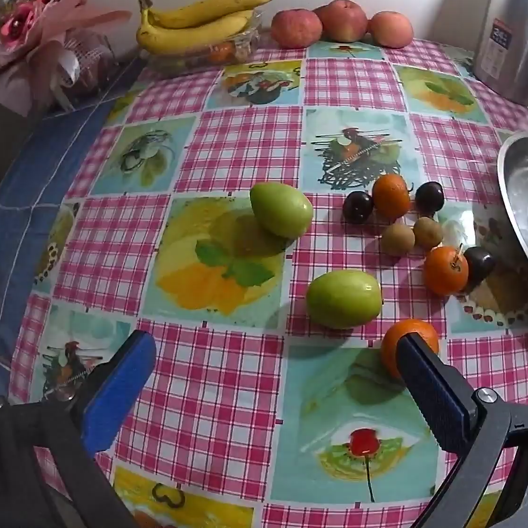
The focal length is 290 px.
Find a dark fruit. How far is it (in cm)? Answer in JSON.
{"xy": [358, 204], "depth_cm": 22.6}
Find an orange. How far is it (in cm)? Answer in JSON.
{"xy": [389, 346], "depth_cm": 16.5}
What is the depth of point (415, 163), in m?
0.264
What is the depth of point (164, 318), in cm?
21.5
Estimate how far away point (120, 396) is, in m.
0.074
